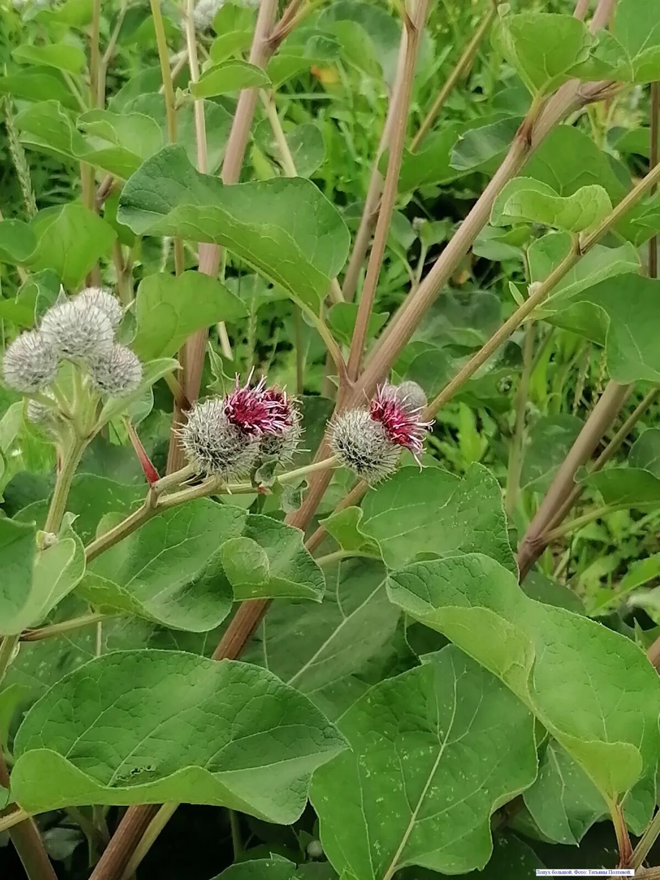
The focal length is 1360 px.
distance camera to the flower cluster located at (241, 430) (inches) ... 14.5
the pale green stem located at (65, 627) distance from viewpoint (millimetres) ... 377
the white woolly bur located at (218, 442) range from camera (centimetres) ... 36.7
